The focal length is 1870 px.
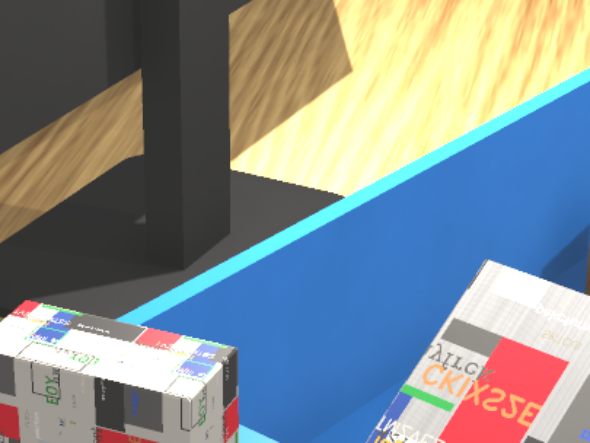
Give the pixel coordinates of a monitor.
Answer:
[57, 10]

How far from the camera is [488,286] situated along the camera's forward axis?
2.655 feet

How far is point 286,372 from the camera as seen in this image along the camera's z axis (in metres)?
0.896

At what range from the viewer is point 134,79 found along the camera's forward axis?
1369mm

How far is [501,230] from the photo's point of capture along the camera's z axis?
1023 millimetres

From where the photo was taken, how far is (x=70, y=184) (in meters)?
1.205

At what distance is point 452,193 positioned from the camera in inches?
38.17
